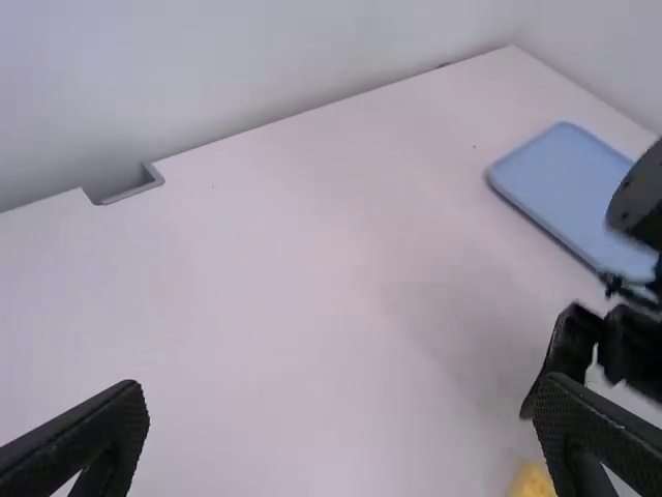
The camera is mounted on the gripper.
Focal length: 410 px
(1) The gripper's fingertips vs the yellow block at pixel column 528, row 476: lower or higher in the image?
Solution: The gripper's fingertips are higher in the image.
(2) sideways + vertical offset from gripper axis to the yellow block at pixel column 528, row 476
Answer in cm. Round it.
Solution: In the tool frame, pointing the fingers straight at the yellow block at pixel column 528, row 476 calls for a shift of 13cm right and 20cm down.
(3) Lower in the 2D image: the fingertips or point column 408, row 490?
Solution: Point column 408, row 490 is lower in the 2D image.
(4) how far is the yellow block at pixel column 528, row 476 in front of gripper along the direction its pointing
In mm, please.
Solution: Projected onto the approach axis, the distance from the fingertips to the yellow block at pixel column 528, row 476 comes to 116mm.
